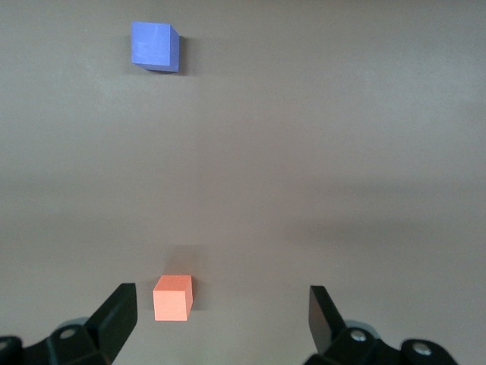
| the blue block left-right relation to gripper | left |
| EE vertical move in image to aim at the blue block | up |
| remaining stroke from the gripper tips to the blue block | 315 mm |
